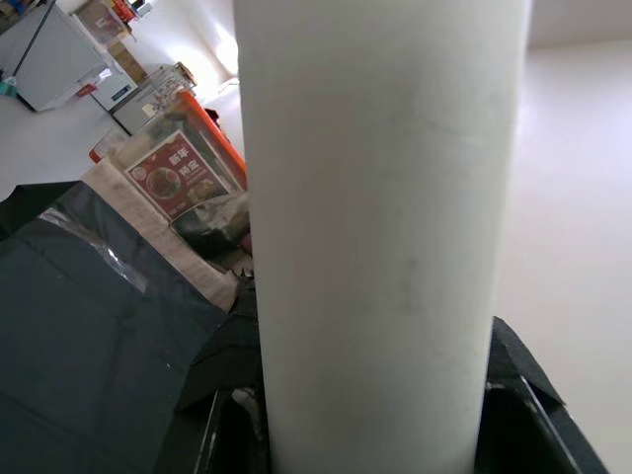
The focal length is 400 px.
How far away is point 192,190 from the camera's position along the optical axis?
1166 millimetres

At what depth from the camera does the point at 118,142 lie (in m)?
1.110

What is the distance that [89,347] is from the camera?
0.421m

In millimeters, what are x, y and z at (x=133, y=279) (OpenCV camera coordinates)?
(-298, 65, 641)

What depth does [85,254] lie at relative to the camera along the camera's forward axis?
56.2 cm

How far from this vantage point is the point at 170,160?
1124 mm

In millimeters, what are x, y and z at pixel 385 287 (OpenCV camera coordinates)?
(9, 7, 55)

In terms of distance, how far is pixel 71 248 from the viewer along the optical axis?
538mm

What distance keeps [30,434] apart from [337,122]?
1.196 ft

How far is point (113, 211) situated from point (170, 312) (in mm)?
265

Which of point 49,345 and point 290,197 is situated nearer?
point 290,197

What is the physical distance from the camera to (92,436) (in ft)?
1.120

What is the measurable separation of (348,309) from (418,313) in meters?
0.010

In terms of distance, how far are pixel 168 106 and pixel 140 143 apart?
13.5 cm

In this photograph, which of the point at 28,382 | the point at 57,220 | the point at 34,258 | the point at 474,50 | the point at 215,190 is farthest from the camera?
the point at 215,190

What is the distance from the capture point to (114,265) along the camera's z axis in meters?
0.613

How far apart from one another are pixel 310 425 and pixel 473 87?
0.051 meters

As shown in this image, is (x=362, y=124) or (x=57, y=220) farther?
(x=57, y=220)

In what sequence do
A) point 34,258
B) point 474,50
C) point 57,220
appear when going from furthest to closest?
point 57,220, point 34,258, point 474,50

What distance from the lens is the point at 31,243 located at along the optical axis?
468 mm

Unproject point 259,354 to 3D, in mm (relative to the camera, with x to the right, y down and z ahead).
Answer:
(-10, 19, 65)

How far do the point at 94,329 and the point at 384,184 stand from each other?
492 millimetres
